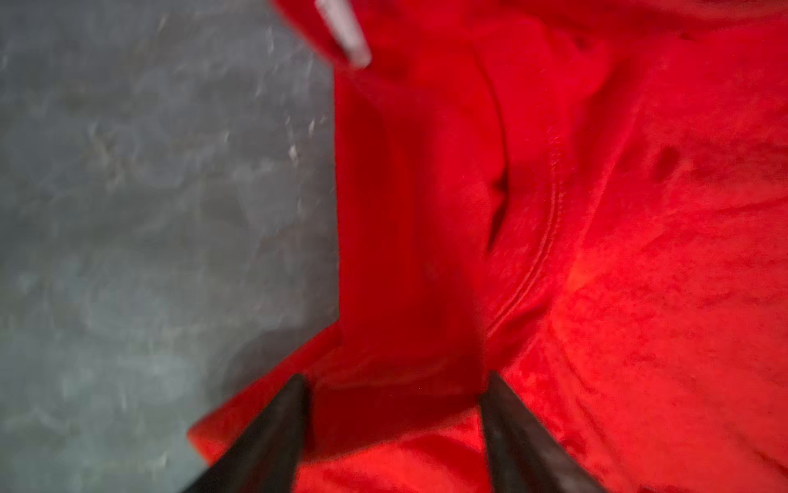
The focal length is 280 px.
Do I correct left or right to get aligned with the red cloth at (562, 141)?
Right.
Is it an upward or downward move in the gripper's image to point at the red cloth?
Up.
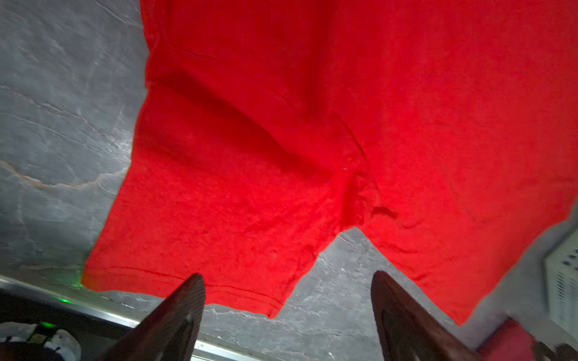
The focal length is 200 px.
Do I correct left or right to get aligned with the red cloth at (390, 118)?
Right.
Is it an upward or downward move in the gripper's image to point at the red cloth at (390, 118)?
Up.
